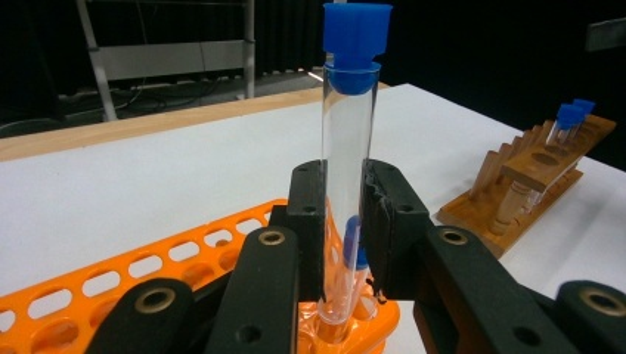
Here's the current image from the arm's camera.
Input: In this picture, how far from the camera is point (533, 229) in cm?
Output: 33.3
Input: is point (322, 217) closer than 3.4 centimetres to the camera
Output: No
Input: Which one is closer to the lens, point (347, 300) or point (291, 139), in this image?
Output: point (347, 300)
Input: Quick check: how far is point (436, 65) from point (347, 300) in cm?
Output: 128.7
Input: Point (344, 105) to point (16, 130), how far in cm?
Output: 200.6
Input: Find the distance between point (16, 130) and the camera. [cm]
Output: 149.4
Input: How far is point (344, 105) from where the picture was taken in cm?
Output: 7.0
